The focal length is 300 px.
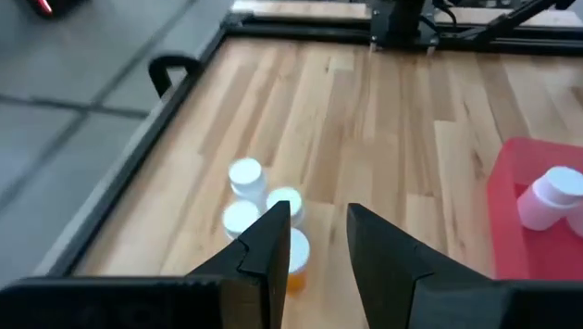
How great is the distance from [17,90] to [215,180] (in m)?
2.568

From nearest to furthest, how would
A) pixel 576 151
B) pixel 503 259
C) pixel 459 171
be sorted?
pixel 503 259 < pixel 576 151 < pixel 459 171

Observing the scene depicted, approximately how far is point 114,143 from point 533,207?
6.255 feet

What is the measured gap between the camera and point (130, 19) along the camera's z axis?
9.060 ft

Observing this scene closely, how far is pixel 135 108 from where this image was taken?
191.7cm

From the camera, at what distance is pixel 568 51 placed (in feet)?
1.791

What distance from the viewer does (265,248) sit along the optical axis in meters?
0.070

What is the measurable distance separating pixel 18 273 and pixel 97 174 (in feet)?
1.739

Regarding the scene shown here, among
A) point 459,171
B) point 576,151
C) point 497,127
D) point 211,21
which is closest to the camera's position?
point 576,151

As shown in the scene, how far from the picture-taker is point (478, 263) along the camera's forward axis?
320mm

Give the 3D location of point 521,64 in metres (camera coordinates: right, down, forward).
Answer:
(0.426, -0.185, 0.544)

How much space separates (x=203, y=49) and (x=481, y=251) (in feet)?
1.915

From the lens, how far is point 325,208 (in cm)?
37.6

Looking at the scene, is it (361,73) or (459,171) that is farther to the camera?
(361,73)

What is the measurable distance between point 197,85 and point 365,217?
0.531 m

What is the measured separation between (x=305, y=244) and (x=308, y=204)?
109 millimetres

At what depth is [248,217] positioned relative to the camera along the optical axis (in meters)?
0.291

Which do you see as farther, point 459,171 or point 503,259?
point 459,171

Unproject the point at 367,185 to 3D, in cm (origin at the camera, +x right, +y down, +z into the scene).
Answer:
(10.1, 2.8, 39.4)

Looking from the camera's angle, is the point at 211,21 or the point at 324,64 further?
the point at 211,21

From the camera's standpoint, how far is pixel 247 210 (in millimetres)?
297

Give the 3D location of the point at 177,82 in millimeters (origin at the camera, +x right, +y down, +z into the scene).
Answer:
(-206, -147, 542)

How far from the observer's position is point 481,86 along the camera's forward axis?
1.667ft
